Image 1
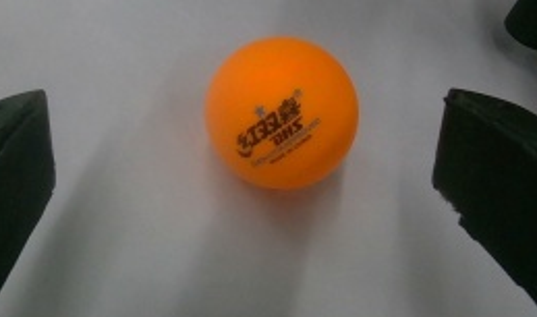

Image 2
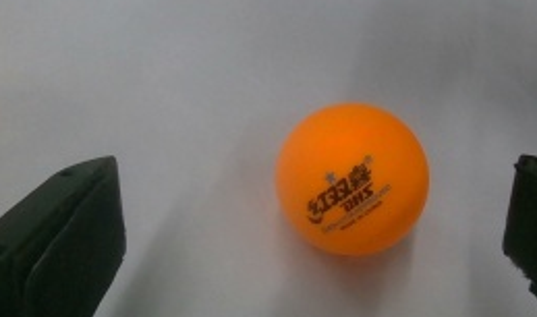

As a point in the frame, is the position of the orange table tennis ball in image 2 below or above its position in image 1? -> below
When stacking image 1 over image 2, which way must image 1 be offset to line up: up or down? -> down
